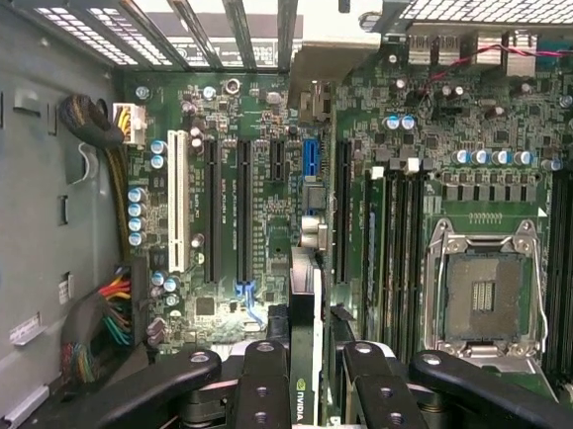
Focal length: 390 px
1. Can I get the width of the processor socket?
Approximately 78 millimetres.
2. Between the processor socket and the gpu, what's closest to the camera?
The gpu.
